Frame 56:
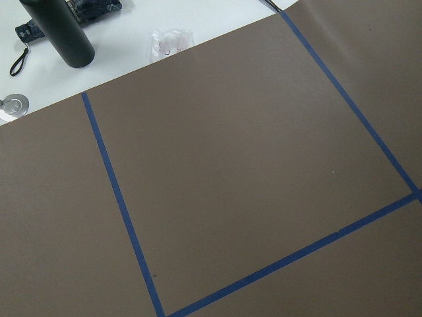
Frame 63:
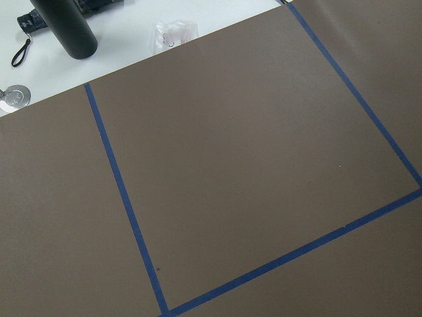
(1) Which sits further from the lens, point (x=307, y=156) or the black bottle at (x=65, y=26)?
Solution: The black bottle at (x=65, y=26).
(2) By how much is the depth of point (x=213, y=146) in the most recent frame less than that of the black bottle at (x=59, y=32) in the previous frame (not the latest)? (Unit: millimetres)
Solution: 131 millimeters.
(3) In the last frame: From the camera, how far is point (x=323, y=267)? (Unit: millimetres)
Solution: 412 millimeters.
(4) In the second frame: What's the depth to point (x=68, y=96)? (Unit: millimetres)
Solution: 534 millimeters.
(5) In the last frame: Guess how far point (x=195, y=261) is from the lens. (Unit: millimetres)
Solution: 425 millimeters.
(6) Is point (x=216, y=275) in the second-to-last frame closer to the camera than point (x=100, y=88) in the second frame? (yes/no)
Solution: Yes.
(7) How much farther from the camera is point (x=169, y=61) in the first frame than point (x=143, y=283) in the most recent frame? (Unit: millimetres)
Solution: 144 millimeters.
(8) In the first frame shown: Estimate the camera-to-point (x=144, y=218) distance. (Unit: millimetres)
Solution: 460 millimeters.
